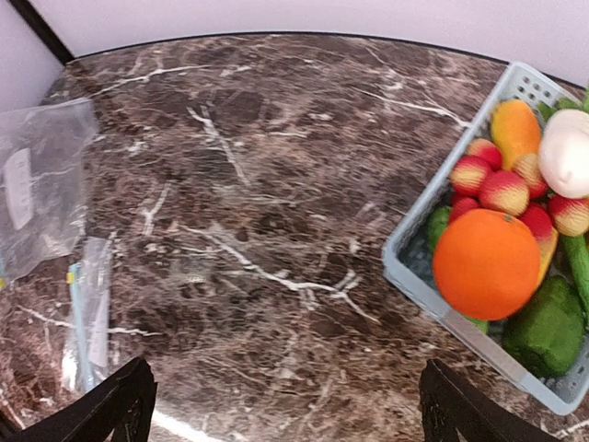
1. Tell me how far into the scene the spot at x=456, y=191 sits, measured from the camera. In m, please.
0.237 m
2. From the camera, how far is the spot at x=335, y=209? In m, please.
0.319 m
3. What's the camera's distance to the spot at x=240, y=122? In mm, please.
385 mm
